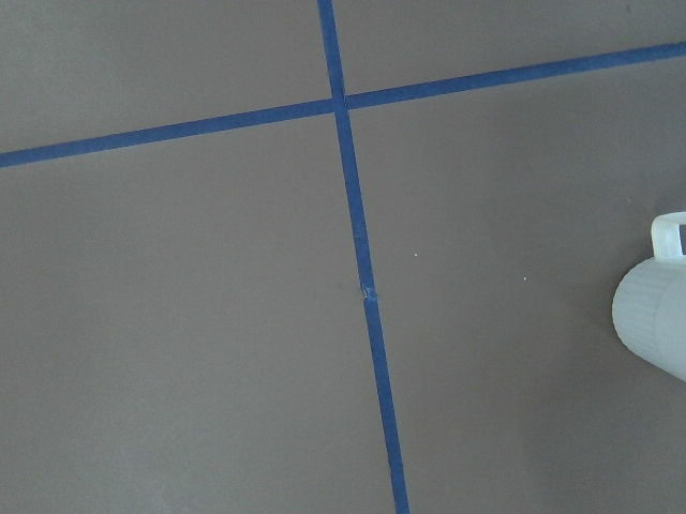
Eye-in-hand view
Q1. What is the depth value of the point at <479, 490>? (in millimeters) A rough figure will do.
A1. approximately 366 mm

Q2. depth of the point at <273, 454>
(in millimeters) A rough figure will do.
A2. approximately 368 mm

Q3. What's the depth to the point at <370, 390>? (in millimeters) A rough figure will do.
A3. approximately 364 mm

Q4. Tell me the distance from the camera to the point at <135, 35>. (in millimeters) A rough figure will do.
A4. approximately 352 mm

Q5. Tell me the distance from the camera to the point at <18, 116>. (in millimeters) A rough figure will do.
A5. approximately 358 mm

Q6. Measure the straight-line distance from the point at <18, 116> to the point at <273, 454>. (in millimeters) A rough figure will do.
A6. approximately 308 mm

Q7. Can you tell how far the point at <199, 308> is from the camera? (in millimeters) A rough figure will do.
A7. approximately 363 mm

